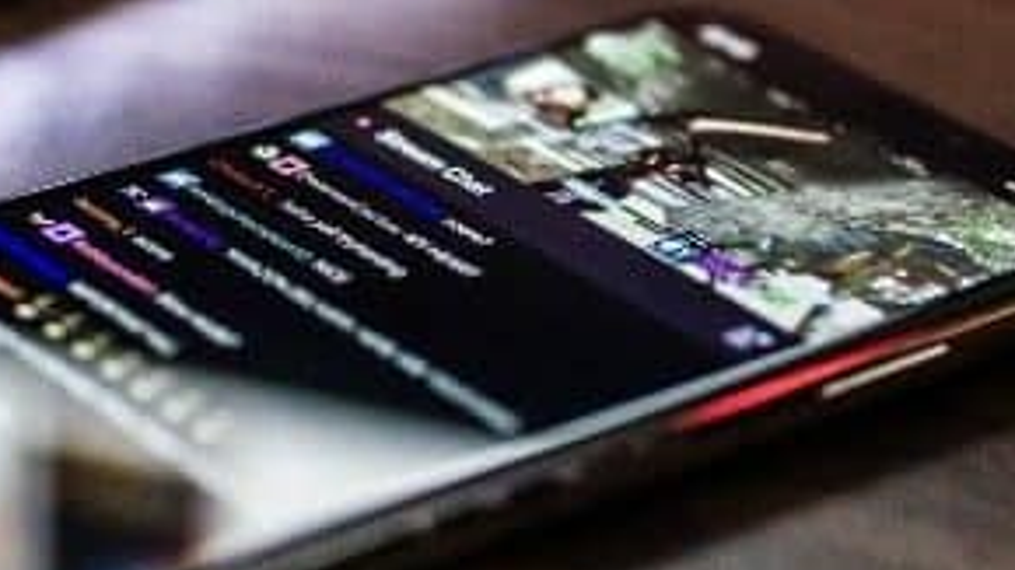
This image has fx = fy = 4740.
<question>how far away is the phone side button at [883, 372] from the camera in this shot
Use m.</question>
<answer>0.479 m</answer>
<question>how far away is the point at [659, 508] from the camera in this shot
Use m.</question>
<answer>0.467 m</answer>
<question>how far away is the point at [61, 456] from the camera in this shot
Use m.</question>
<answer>0.453 m</answer>
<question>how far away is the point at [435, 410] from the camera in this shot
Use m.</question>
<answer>0.461 m</answer>
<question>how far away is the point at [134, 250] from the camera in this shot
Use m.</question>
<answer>0.485 m</answer>
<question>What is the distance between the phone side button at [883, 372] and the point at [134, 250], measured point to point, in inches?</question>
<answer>3.0 in</answer>
